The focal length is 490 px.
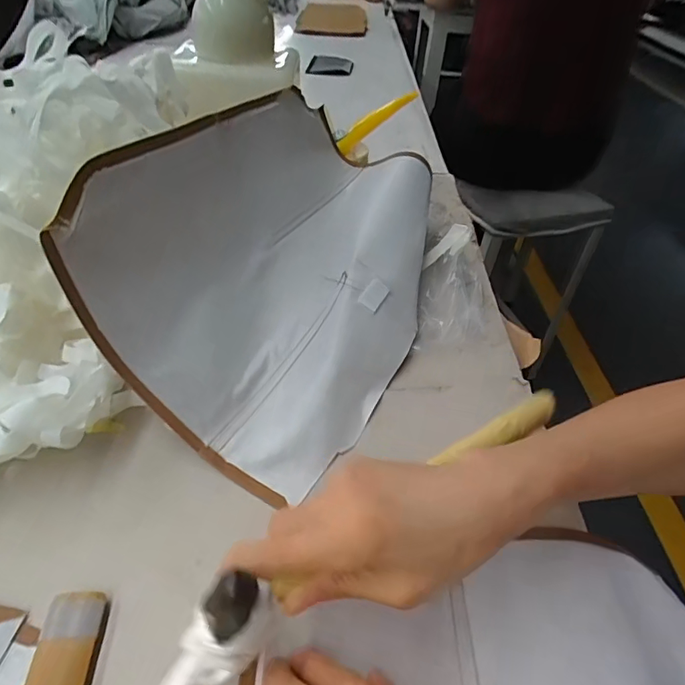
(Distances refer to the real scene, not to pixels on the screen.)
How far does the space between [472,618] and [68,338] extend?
14.00 inches

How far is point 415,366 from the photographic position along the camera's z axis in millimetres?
432

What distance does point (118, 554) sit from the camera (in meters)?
0.312

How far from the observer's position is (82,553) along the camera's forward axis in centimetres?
31.2

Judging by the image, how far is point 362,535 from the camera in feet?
0.760

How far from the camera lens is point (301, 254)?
0.480 metres

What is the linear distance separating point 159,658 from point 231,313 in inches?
10.09

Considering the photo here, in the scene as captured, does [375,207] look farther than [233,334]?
Yes

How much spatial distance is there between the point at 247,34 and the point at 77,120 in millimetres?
267

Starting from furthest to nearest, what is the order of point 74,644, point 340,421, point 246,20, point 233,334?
point 246,20 → point 233,334 → point 340,421 → point 74,644

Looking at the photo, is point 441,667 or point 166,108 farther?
point 166,108

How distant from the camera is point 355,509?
0.778 ft

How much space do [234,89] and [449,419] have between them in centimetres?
46.7

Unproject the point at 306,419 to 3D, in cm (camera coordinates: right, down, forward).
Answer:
(-2.8, 5.9, 37.4)

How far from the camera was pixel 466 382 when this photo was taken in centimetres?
42.2

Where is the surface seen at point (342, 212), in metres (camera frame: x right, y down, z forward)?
(0.000, -0.143, 0.539)

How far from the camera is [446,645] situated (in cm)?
27.6

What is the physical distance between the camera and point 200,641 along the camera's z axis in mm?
248

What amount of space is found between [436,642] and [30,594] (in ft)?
0.793

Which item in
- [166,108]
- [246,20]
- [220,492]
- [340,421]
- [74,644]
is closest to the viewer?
[74,644]

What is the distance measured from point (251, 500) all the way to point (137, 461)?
96 millimetres

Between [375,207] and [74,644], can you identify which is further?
[375,207]

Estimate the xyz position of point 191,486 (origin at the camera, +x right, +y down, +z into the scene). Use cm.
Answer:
(-10.8, 10.3, 34.9)
